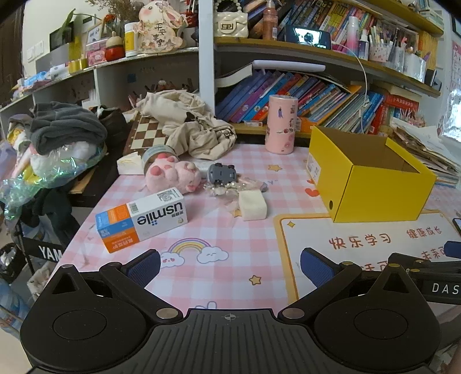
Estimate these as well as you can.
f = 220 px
- Give me the depth of the pink tin.
- 54.3 cm
- I'm curious how wide the pink tin is.
- 8.2 cm
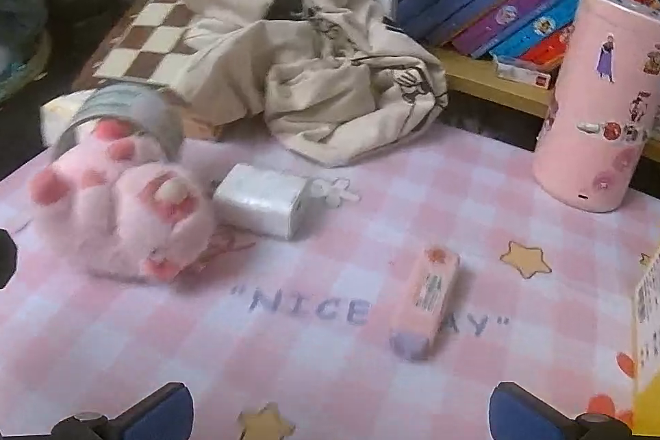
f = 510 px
- Give me the depth of the pink tumbler.
- 31.1 cm
- I'm curious how wide the white charger is.
- 5.6 cm
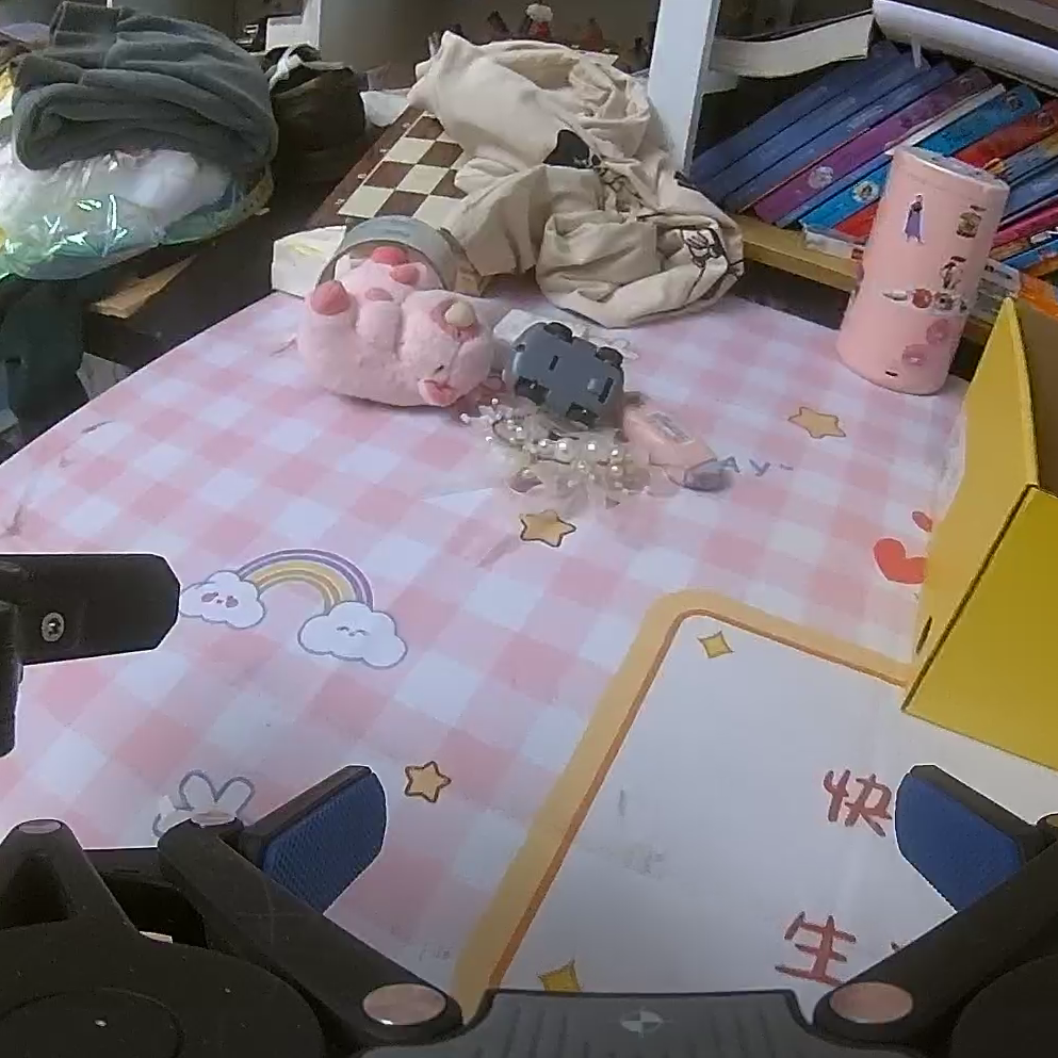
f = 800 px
- Give me the depth of the small pink clip.
- 40.3 cm
- I'm curious how wide the grey toy car is.
- 6.4 cm
